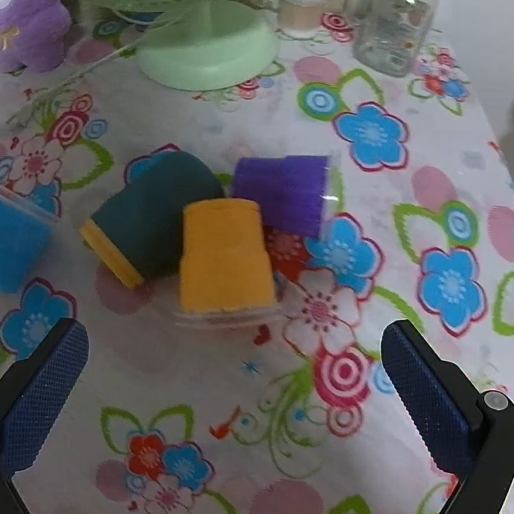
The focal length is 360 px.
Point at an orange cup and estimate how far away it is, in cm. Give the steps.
Location: (225, 253)
Endpoints: (219, 199), (228, 313)
Span in pixels = sqrt((228 - 219)**2 + (313 - 199)**2) = 114 px
True span ~ 7.7 cm
Depth = focal length * true span / span in pixels = 360 * 7.7 / 114 = 24.3 cm
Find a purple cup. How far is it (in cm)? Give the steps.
Location: (283, 194)
Endpoints: (231, 195), (326, 196)
Span in pixels = sqrt((326 - 231)**2 + (196 - 195)**2) = 95 px
True span ~ 7.1 cm
Depth = focal length * true span / span in pixels = 360 * 7.1 / 95 = 26.9 cm
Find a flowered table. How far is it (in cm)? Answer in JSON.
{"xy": [236, 405], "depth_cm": 25.0}
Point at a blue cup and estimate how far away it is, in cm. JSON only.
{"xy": [8, 242], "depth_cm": 25.8}
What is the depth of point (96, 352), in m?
0.27
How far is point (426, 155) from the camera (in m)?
0.34
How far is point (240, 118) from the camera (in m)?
0.36
